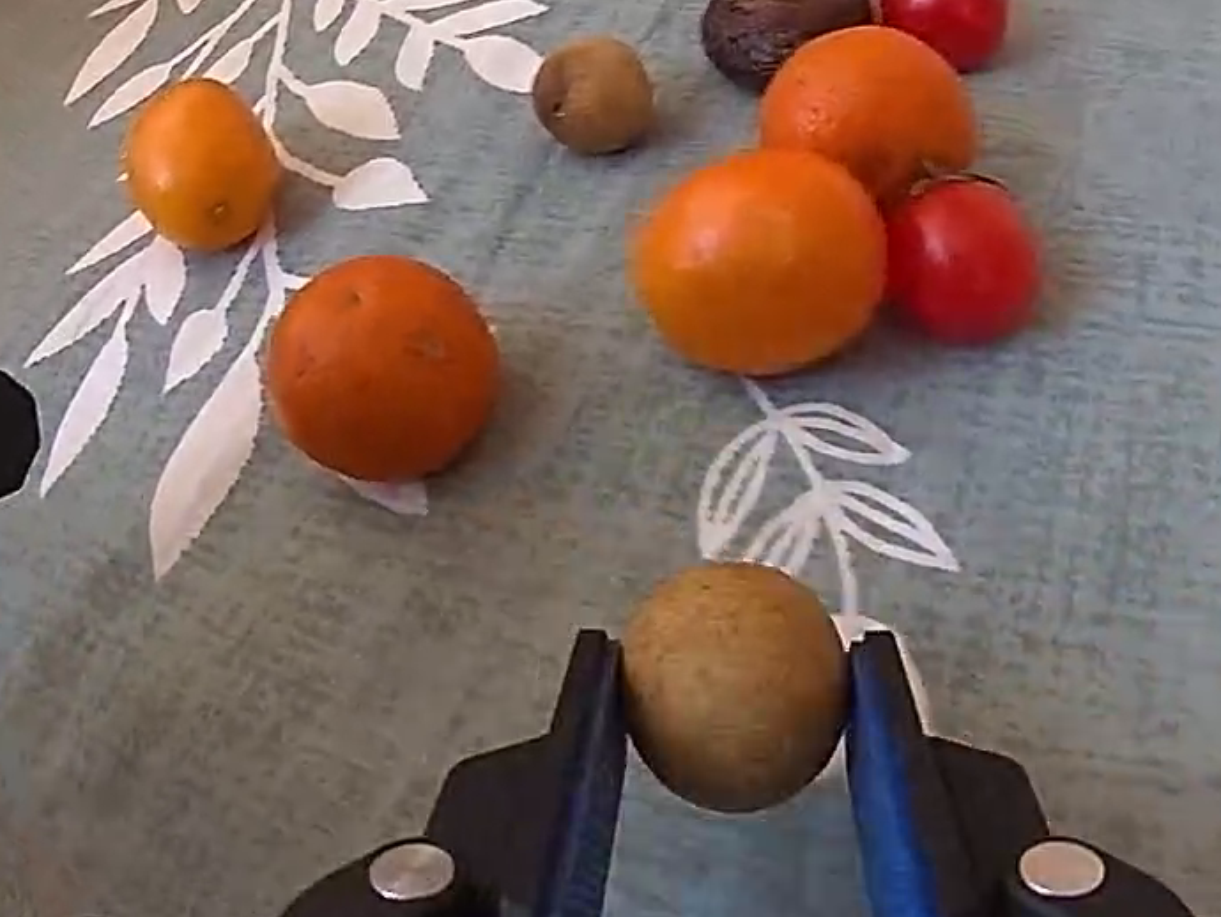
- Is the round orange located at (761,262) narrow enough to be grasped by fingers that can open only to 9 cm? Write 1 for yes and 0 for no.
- 1
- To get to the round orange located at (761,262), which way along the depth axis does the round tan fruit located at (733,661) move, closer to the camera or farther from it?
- Farther.
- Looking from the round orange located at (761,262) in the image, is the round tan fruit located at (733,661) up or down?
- Down.
